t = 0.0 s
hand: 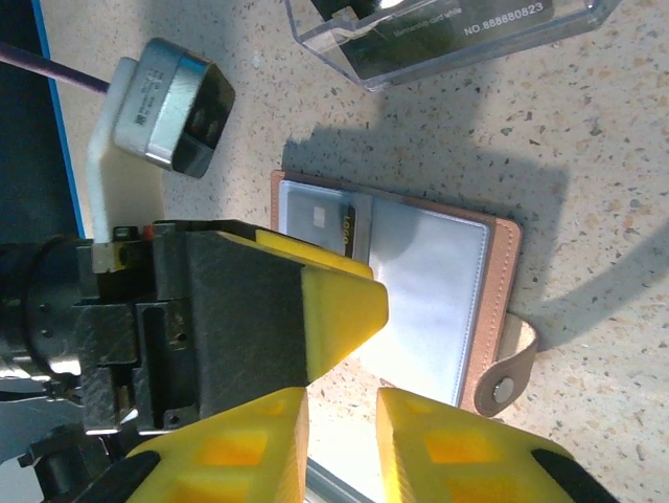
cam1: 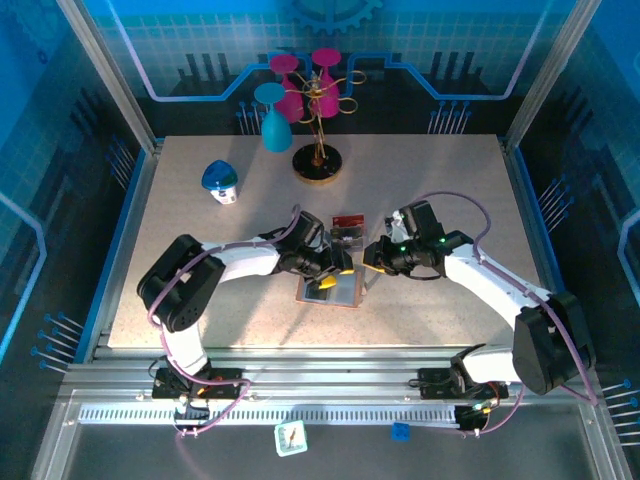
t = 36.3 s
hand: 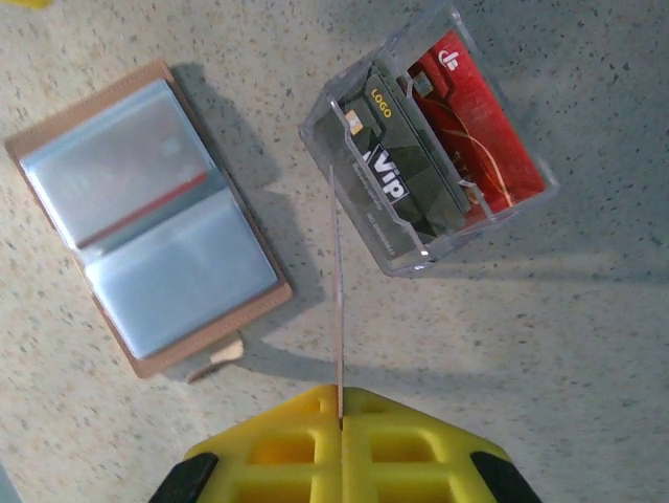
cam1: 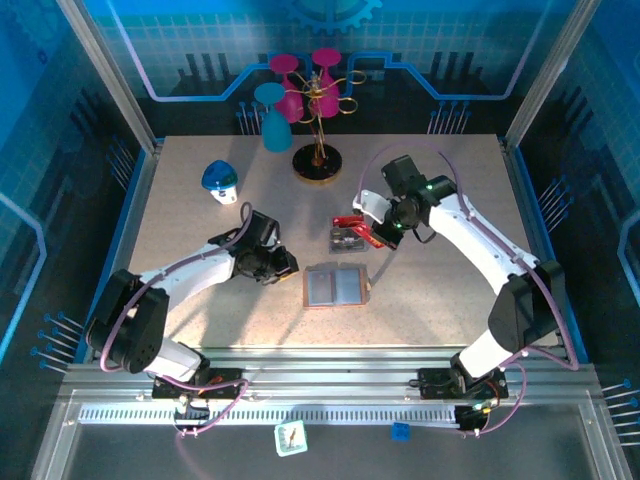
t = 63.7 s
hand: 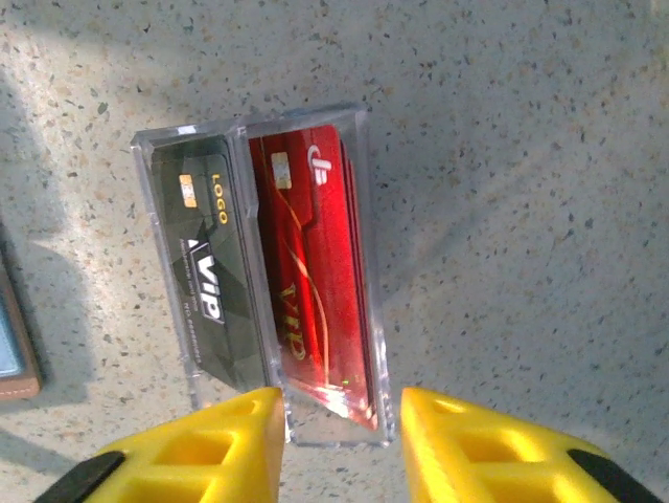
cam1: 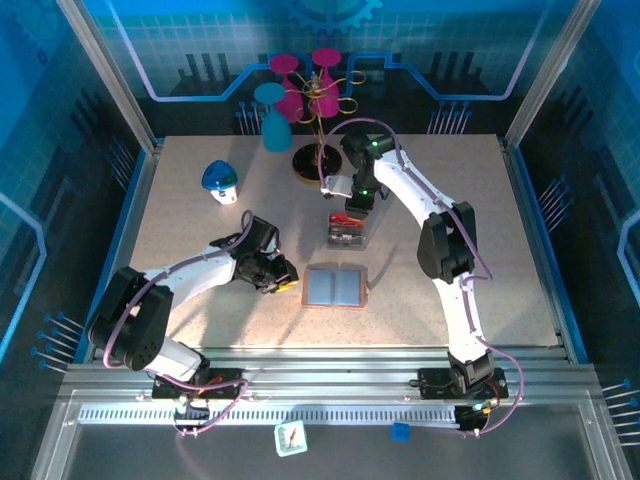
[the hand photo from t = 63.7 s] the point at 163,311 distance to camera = 18.0 cm.
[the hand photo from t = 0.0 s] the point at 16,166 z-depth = 60.9 cm.
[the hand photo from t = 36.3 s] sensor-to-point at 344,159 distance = 22.7 cm.
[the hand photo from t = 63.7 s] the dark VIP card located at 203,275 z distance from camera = 14.6 cm.
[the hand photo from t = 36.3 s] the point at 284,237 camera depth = 24.6 cm.
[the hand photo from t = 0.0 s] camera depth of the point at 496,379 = 16.4 cm.
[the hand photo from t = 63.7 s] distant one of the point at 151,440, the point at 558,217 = The point at 558,217.
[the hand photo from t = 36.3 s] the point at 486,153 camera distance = 19.6 cm.
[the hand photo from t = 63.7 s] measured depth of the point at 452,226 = 17.6 cm.
